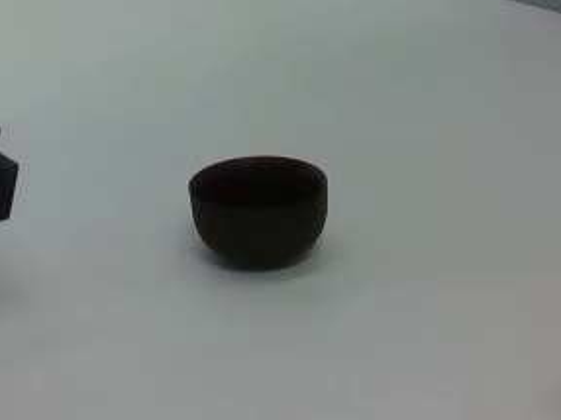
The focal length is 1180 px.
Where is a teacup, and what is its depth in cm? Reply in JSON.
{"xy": [257, 209], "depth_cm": 41.4}
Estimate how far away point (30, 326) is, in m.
0.401
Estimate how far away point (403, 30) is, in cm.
72.8
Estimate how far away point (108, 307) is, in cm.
41.2
